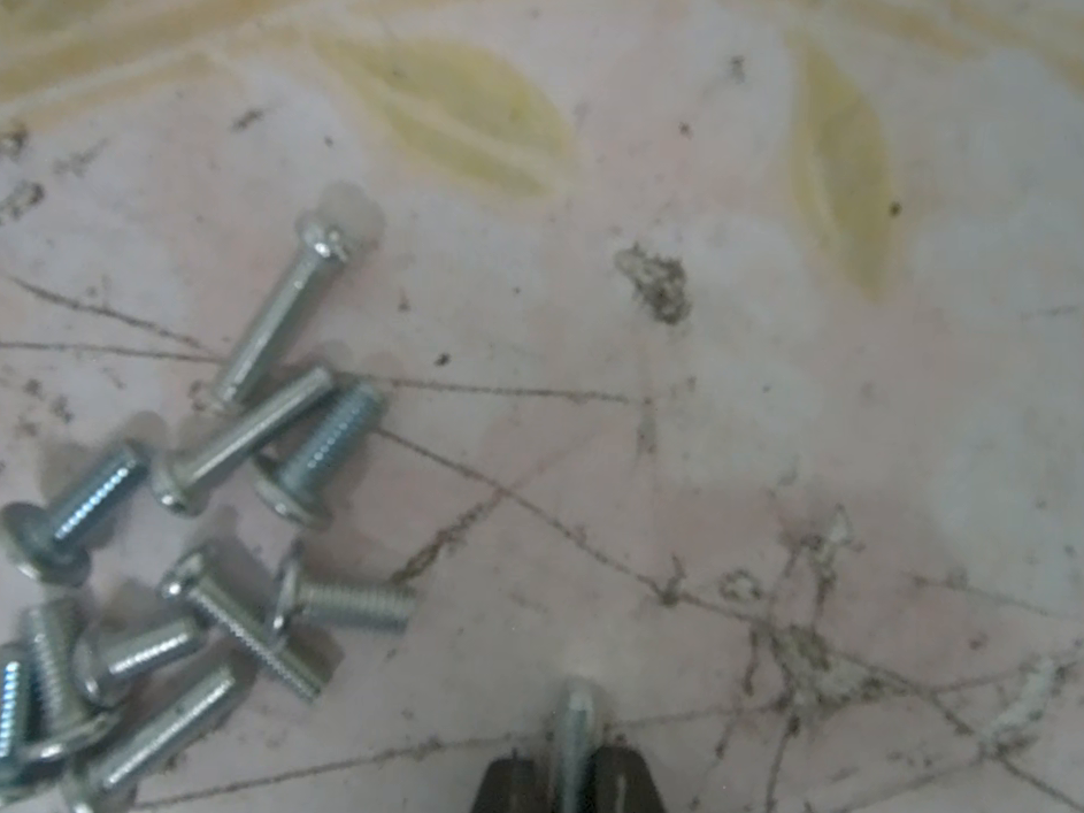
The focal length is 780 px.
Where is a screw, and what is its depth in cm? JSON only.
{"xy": [187, 473], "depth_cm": 8.9}
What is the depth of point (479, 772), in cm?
9.8
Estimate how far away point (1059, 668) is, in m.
0.10
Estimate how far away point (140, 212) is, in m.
0.09
